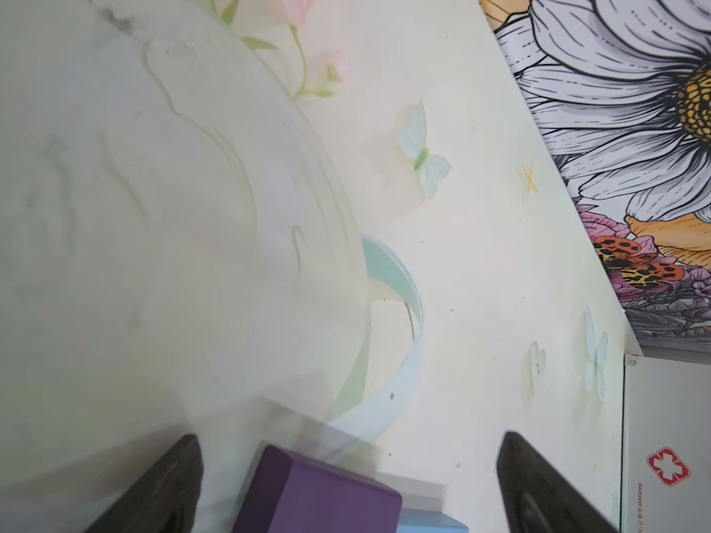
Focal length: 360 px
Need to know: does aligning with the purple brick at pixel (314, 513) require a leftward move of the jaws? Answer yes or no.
Yes
